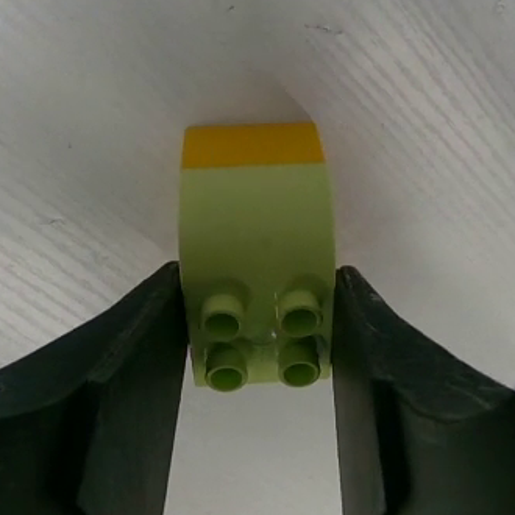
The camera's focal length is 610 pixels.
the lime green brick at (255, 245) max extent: 1.9 inches.
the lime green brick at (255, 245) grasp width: 1.2 inches.
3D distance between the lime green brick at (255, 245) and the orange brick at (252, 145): 1.0 inches.
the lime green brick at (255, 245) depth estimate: 4.9 inches.
